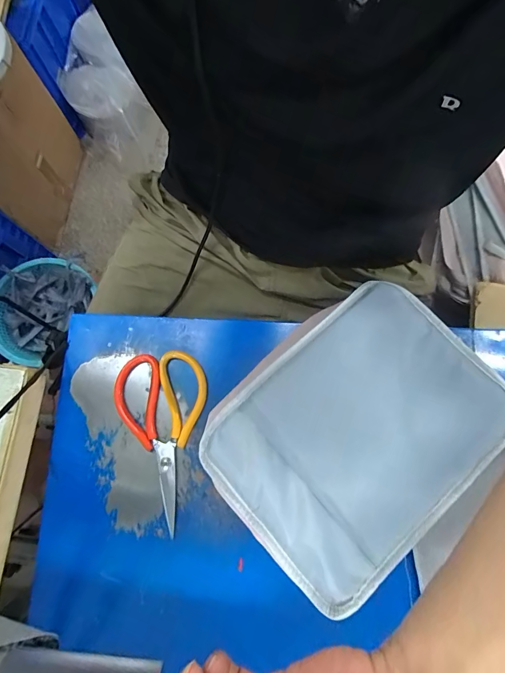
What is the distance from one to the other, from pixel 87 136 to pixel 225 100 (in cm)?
117.0

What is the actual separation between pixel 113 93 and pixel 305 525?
1.21 metres

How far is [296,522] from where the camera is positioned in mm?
387

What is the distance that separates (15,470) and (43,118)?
1.01 m

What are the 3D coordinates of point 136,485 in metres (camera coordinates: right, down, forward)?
(-0.130, 0.167, 0.408)

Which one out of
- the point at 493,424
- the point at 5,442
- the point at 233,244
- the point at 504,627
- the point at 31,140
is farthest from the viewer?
the point at 31,140

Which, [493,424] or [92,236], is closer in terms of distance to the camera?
[493,424]

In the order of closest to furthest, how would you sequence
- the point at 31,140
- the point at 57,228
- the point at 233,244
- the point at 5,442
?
the point at 5,442 → the point at 233,244 → the point at 31,140 → the point at 57,228

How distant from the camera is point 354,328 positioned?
431mm

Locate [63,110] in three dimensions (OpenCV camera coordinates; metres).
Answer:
(-0.591, -0.707, 1.078)

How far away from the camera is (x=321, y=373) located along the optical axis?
0.42 metres

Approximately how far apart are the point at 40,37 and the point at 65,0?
0.17 metres

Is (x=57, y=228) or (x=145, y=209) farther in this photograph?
(x=57, y=228)

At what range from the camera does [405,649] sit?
0.17m

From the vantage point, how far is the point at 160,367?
0.42 m

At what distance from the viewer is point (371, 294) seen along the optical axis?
1.434 ft

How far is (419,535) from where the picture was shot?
1.262 ft

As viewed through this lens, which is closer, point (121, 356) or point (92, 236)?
point (121, 356)

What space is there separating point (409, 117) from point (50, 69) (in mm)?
1223

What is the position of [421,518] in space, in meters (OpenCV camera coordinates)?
(0.178, 0.192, 0.388)

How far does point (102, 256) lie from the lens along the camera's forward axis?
1.14m

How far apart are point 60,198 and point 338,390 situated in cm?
112.1

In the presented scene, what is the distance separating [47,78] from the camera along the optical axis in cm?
98.6
